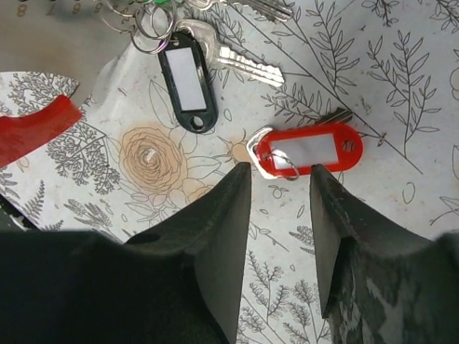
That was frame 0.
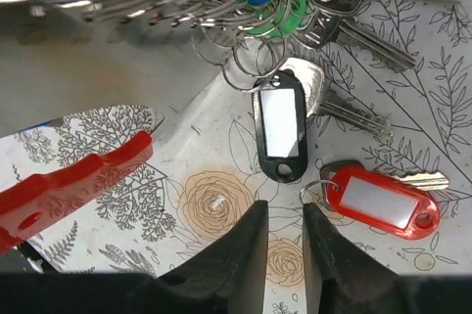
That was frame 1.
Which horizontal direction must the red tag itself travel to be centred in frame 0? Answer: left
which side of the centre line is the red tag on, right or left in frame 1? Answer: right
